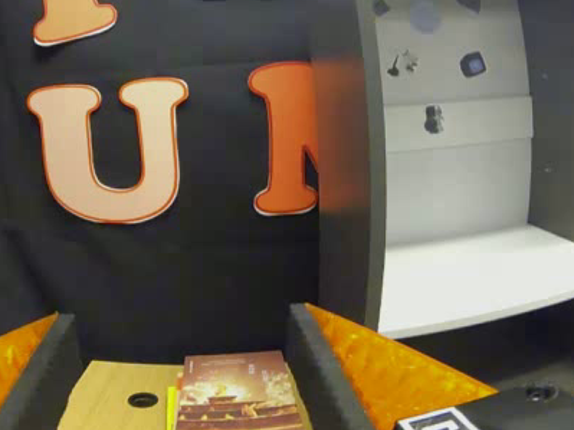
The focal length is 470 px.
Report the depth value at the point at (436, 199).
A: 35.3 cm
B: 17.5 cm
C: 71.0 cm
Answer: C
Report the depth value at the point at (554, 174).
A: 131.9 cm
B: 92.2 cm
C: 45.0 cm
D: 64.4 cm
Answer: D
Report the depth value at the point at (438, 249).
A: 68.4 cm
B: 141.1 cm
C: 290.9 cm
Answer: A
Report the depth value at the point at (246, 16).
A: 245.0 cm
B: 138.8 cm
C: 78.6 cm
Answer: C
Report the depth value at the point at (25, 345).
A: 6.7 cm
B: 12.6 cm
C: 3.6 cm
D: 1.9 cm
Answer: B
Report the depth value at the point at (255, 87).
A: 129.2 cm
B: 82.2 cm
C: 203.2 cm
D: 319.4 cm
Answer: B
